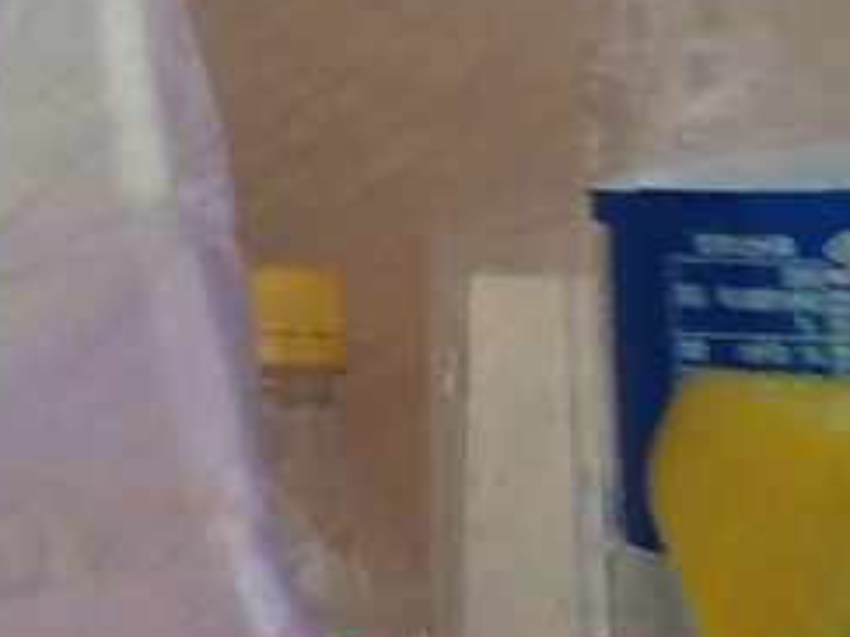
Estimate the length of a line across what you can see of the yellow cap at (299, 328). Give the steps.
Physical span ≈ 1.8 cm
Opposite edges: (299, 267), (299, 369)
Span in pixels = 369 - 267 = 102 px
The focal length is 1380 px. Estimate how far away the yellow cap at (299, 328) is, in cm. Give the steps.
Depth = focal length * physical span / span in pixels = 1380 * 1.8 / 102 = 24.4 cm
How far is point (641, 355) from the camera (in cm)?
15.2
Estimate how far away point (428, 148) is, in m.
0.310
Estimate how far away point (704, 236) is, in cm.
14.3
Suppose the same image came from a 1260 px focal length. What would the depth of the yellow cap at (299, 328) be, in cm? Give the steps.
Depth = focal length * physical span / span in pixels = 1260 * 1.8 / 102 = 22.2 cm
